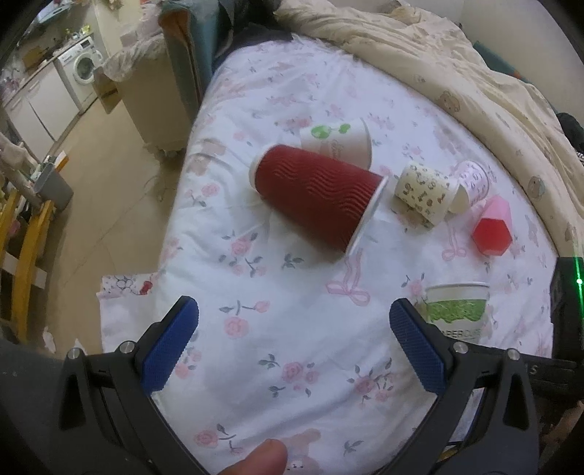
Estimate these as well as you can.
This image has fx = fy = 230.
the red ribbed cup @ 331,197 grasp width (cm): 6.9
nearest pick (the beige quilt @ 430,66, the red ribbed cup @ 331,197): red ribbed cup
